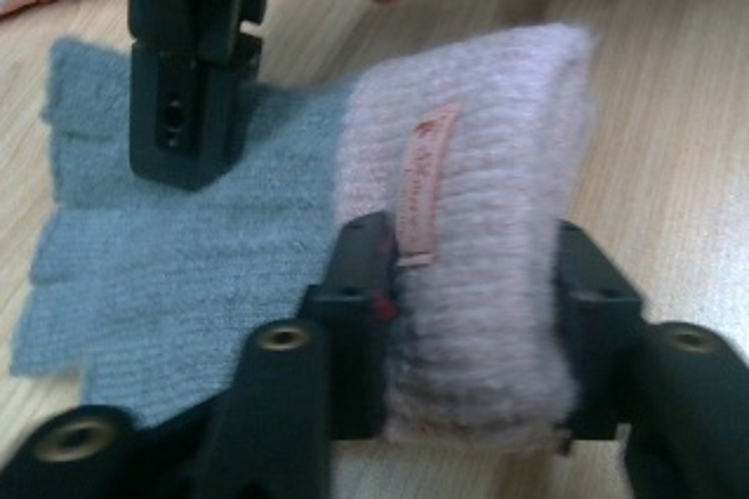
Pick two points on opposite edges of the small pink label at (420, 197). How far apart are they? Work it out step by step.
True span ≈ 3.1 cm
Endpoints: (409, 268), (434, 112)
Span in the image = √((434 - 409)² + (268 - 112)²) = 158 px
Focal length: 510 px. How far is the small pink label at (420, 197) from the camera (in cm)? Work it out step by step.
Distance = focal length · true span / span in the image = 510 · 3.1 / 158 = 10.0 cm
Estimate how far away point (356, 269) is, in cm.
8.1
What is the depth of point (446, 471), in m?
0.10
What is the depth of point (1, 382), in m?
0.15
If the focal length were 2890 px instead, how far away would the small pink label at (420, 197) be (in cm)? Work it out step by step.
Distance = focal length · true span / span in the image = 2890 · 3.1 / 158 = 56.7 cm
